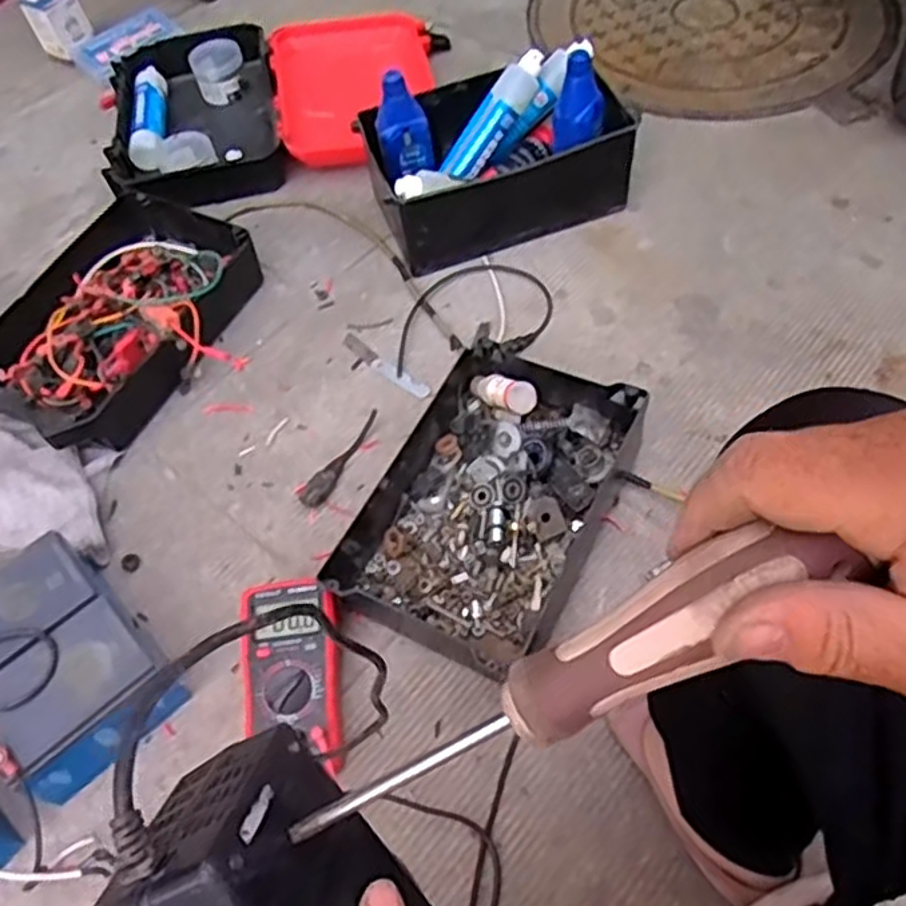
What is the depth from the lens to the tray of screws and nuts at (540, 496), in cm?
84.6
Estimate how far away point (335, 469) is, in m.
0.92
